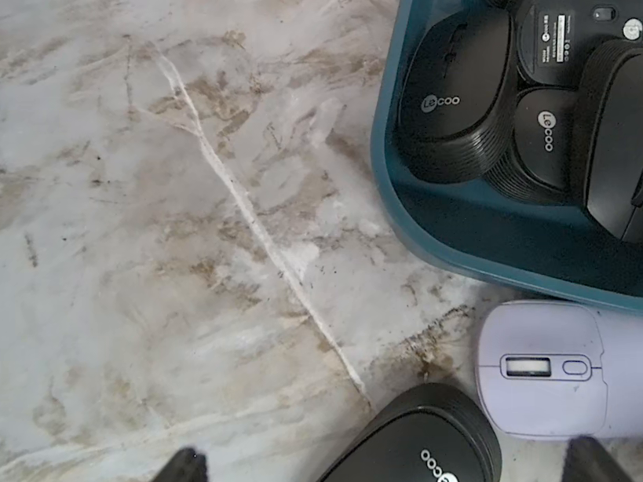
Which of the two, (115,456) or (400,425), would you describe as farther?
(115,456)

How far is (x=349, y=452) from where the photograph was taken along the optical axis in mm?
238

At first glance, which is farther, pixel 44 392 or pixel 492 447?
pixel 44 392

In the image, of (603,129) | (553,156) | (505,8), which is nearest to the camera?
(603,129)

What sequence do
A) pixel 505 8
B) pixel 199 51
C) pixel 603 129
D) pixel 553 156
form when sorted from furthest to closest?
pixel 199 51 > pixel 505 8 > pixel 553 156 > pixel 603 129

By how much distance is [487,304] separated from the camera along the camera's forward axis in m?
0.27

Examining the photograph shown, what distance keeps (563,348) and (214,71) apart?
0.739 feet

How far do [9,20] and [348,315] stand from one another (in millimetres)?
245

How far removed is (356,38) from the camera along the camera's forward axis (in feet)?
0.99

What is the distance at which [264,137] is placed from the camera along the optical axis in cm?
29.1

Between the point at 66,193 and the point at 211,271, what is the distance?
8.5 cm

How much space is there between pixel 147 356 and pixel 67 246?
6.7cm

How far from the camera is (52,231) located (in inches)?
11.11

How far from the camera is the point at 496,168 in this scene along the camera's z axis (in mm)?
260

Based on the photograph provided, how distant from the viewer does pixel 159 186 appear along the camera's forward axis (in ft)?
0.94

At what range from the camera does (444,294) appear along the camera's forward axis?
273 millimetres

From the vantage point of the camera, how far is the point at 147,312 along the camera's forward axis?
27.4 centimetres

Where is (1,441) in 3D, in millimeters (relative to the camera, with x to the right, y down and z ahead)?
(-140, 81, 264)

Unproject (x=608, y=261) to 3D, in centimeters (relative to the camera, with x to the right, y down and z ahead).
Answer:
(15.0, 1.0, 26.5)

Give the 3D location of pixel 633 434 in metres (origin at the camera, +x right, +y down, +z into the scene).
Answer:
(0.139, 0.080, 0.233)

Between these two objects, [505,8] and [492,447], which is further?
[505,8]

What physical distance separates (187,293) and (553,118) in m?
0.20

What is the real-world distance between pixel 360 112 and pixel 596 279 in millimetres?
150
